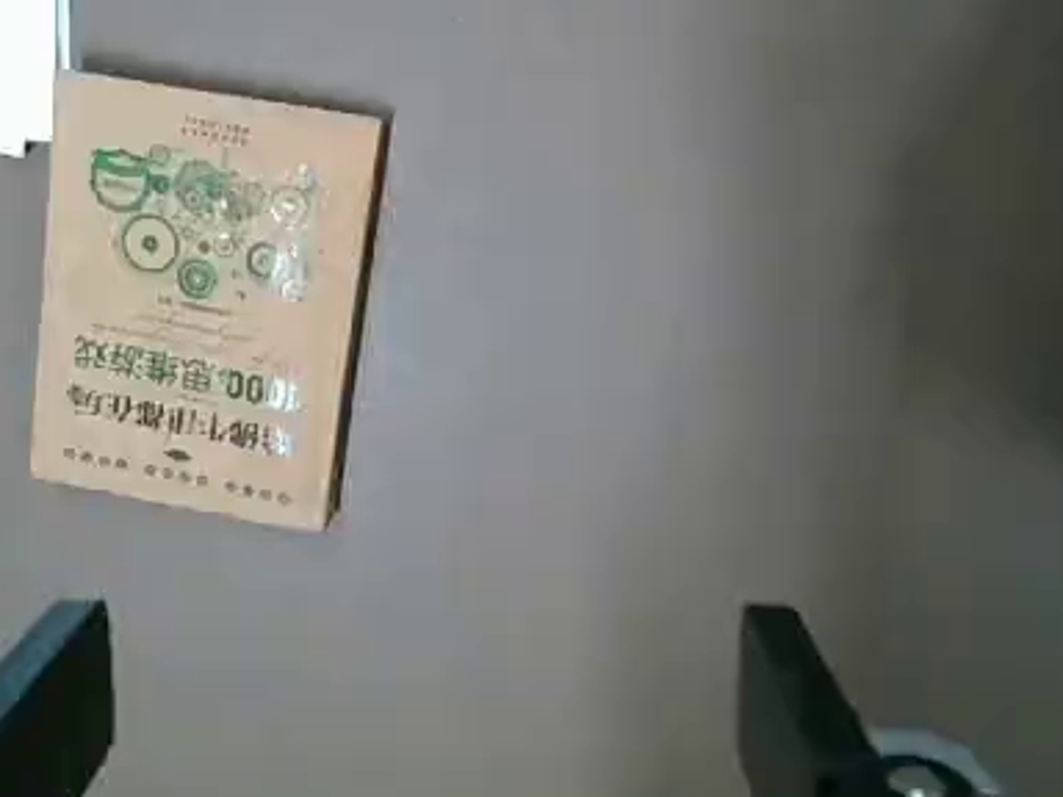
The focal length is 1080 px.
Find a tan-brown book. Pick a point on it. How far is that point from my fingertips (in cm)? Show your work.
Where the fingertips would meet: at (432, 621), depth ≈ 15.6 cm
Tan-brown book: at (211, 217), depth ≈ 56.7 cm
Ahead = object depth - fingertip depth = 56.7 - 15.6 = 41.1 cm
Right of the fingertips ≈ -13.8 cm
Down from the fingertips ≈ -8.0 cm
Distance = √(ahead² + right² + down²) = √(41.1² + (-13.8)² + (-8.0)²) = 44.1 cm
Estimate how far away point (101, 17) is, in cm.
56.1
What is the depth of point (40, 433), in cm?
60.4
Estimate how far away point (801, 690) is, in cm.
11.5
